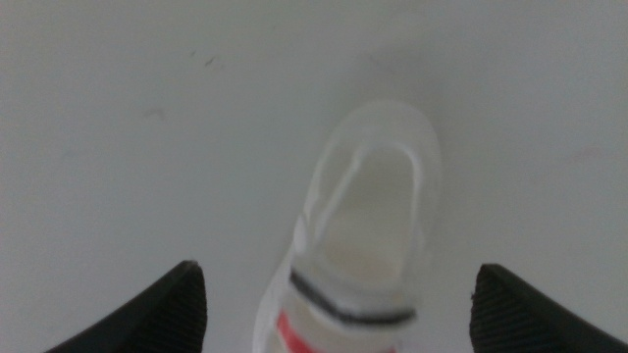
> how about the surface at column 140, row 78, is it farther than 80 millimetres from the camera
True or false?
True.
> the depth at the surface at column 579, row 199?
169 millimetres.
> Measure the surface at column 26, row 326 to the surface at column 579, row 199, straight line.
231 millimetres.
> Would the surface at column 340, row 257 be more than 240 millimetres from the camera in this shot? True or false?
False.
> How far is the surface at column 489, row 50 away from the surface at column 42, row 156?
186 millimetres.
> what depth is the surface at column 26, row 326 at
190 millimetres.
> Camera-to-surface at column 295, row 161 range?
178 millimetres.
